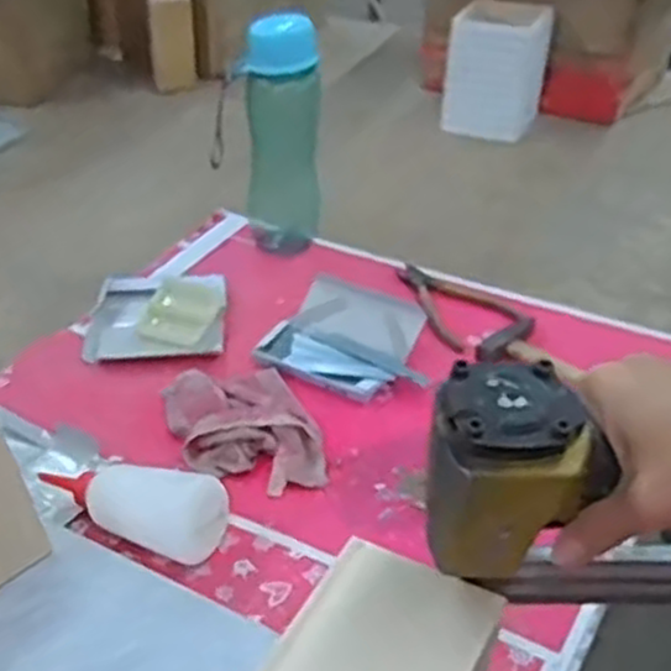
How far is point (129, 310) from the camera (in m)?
0.89
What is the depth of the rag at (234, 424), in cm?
77.0
